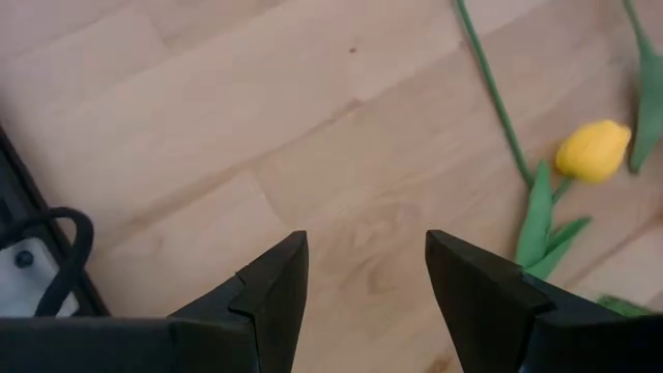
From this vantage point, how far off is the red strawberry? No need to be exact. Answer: no red strawberry in view
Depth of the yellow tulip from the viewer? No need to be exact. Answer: ~9 inches
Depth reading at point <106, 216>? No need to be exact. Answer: ~8 inches
